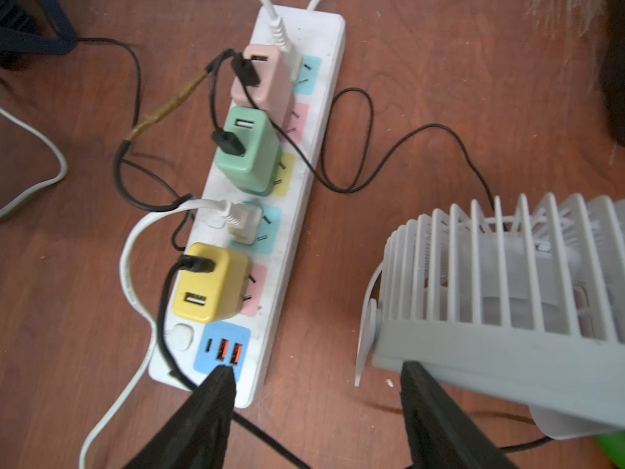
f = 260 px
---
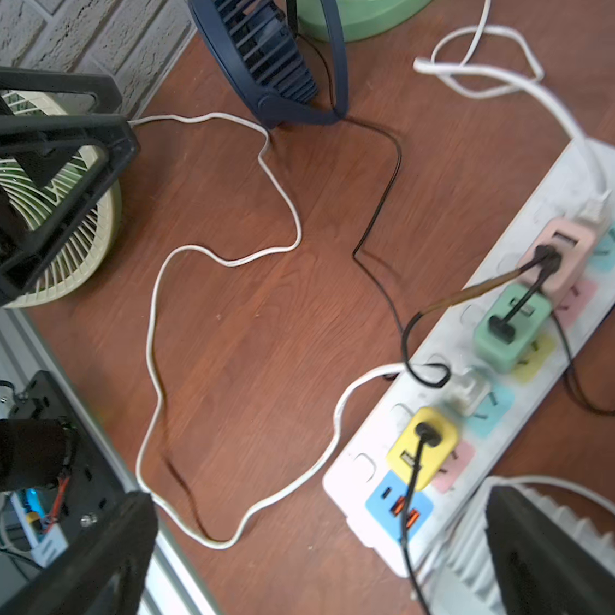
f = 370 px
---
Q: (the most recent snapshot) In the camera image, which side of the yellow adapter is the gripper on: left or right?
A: Left
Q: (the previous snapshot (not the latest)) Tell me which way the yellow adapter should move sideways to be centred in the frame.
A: Right
